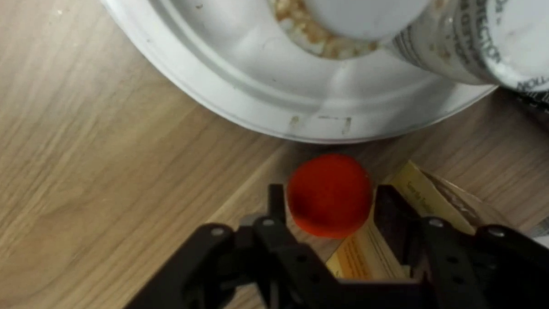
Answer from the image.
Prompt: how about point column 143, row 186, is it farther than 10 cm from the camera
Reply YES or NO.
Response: YES

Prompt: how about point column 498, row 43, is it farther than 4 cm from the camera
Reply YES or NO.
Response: YES

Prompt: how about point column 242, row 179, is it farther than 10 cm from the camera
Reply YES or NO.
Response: YES

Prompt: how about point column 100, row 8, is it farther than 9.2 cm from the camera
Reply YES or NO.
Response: YES

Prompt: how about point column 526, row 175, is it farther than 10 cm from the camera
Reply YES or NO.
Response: YES

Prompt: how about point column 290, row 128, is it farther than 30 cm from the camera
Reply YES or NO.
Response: NO

